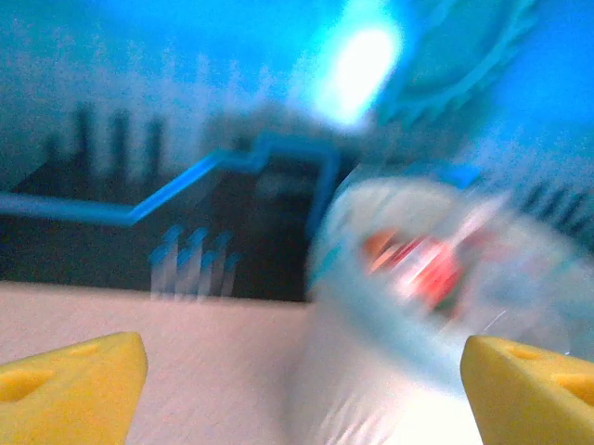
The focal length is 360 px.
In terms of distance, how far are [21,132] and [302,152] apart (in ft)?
1.142

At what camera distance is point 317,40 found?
0.427m

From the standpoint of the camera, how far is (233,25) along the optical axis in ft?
1.336

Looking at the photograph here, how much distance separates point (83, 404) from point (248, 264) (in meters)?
0.515

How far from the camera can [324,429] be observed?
0.356 m

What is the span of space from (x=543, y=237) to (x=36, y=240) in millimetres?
652

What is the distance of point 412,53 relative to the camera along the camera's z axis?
1.470ft

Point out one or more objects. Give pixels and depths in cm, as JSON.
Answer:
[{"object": "bin", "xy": [371, 389], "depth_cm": 28.4}, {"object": "bottles", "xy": [422, 263], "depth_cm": 32.9}]

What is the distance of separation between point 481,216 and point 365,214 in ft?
0.466

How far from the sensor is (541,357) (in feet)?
0.248

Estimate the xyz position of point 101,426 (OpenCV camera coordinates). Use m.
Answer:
(-0.041, 0.043, 0.076)

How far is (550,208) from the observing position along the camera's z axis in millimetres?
602

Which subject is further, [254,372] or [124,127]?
[254,372]

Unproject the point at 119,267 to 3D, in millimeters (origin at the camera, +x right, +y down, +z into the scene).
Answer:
(-274, 70, 553)

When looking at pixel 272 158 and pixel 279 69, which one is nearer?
pixel 279 69

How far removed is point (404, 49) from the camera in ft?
1.457

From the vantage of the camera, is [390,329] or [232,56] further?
[232,56]

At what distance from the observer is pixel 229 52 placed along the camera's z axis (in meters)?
0.421
